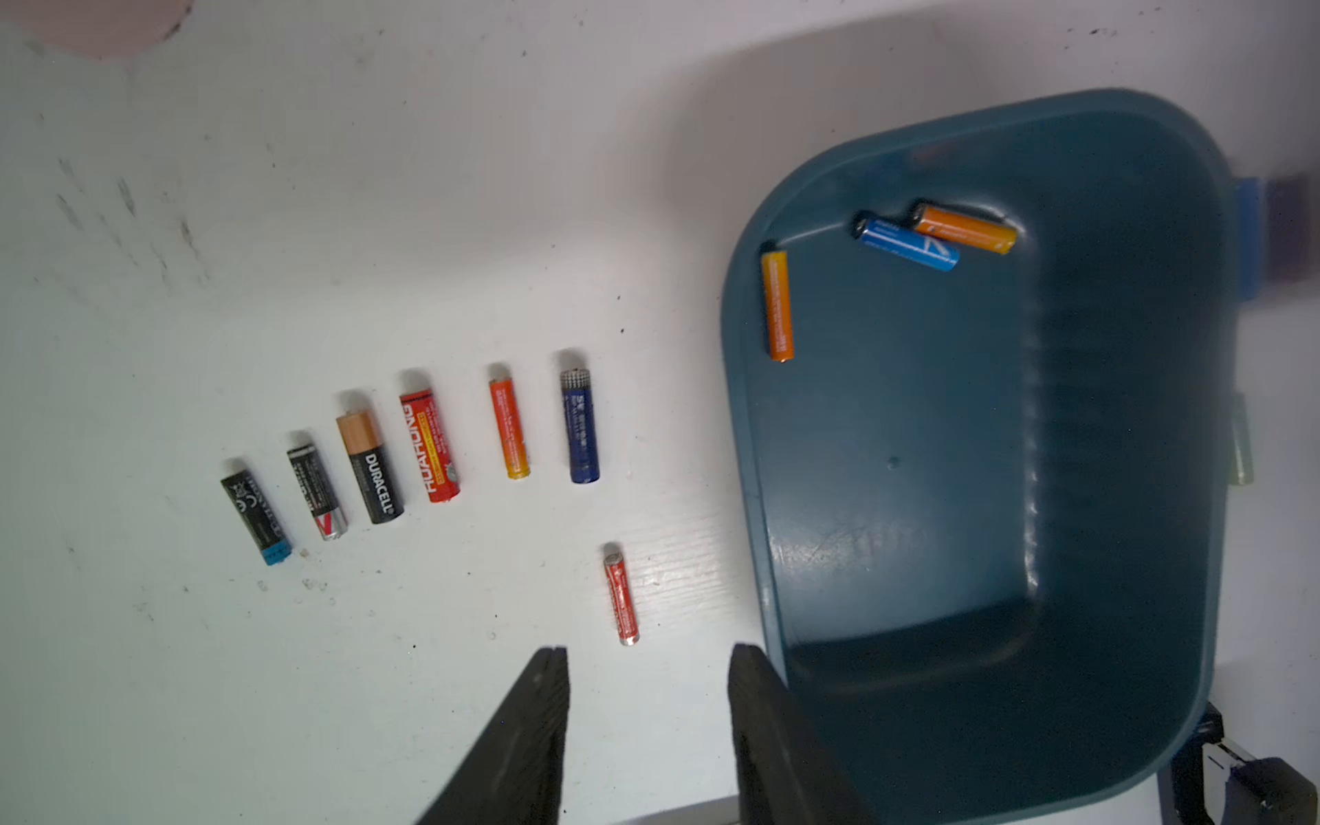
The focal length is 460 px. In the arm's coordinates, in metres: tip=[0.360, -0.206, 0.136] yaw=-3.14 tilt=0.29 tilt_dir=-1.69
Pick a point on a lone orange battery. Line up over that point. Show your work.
Lone orange battery: pixel (778, 304)
Spot straight below the gripper: (645, 470)
Gap right in the image ≈ 0.056 m
Gap up in the image ≈ 0.072 m
Image right, in the arm's axes = (cos(yaw), sin(yaw)) = (cos(-3.14), sin(-3.14)) = (-1.000, -0.002)
Image up, in the arm's axes = (-sin(yaw), cos(yaw)) = (0.002, -1.000)
Move = gap right × image right + gap up × image up = 0.056 × (-1.000, -0.002) + 0.072 × (0.002, -1.000) = (-0.056, -0.072) m
Target = tip + move = (0.360, -0.206) + (-0.056, -0.072) = (0.304, -0.278) m
Length of the move = √((-0.056)² + (-0.072)²) = 0.091 m
Lined up before the move (within 0.02 m)? 0.091 ≥ 0.02, so no
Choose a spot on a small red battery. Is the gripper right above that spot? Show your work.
Small red battery: pixel (620, 596)
Spot straight below the gripper: (645, 470)
Gap right in the image ≈ -0.012 m
Gap up in the image ≈ -0.056 m
Image right, in the arm's axes = (cos(yaw), sin(yaw)) = (cos(-3.14), sin(-3.14)) = (-1.000, -0.002)
Image up, in the arm's axes = (-sin(yaw), cos(yaw)) = (0.002, -1.000)
Move = gap right × image right + gap up × image up = -0.012 × (-1.000, -0.002) + (-0.056) × (0.002, -1.000) = (0.012, 0.056) m
Target = tip + move = (0.360, -0.206) + (0.012, 0.056) = (0.372, -0.150) m
Length of the move = √(0.012² + 0.056²) = 0.057 m
Lined up (within 0.02 m)? 0.057 ≥ 0.02, so no
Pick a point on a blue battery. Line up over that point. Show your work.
Blue battery: pixel (909, 245)
Spot straight below the gripper: (645, 470)
Gap right in the image ≈ 0.109 m
Gap up in the image ≈ 0.094 m
Image right, in the arm's axes = (cos(yaw), sin(yaw)) = (cos(-3.14), sin(-3.14)) = (-1.000, -0.002)
Image up, in the arm's axes = (-sin(yaw), cos(yaw)) = (0.002, -1.000)
Move = gap right × image right + gap up × image up = 0.109 × (-1.000, -0.002) + 0.094 × (0.002, -1.000) = (-0.109, -0.094) m
Target = tip + move = (0.360, -0.206) + (-0.109, -0.094) = (0.251, -0.300) m
Length of the move = √((-0.109)² + (-0.094)²) = 0.144 m
Lined up before the move (within 0.02 m)? 0.144 ≥ 0.02, so no
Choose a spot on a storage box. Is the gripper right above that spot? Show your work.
Storage box: pixel (1002, 500)
Spot straight below the gripper: (645, 470)
Gap right in the image ≈ 0.173 m
Gap up in the image ≈ -0.014 m
Image right, in the arm's axes = (cos(yaw), sin(yaw)) = (cos(-3.14), sin(-3.14)) = (-1.000, -0.002)
Image up, in the arm's axes = (-sin(yaw), cos(yaw)) = (0.002, -1.000)
Move = gap right × image right + gap up × image up = 0.173 × (-1.000, -0.002) + (-0.014) × (0.002, -1.000) = (-0.173, 0.014) m
Target = tip + move = (0.360, -0.206) + (-0.173, 0.014) = (0.187, -0.192) m
Length of the move = √((-0.173)² + 0.014²) = 0.174 m
Lined up (within 0.02 m)? 0.174 ≥ 0.02, so no
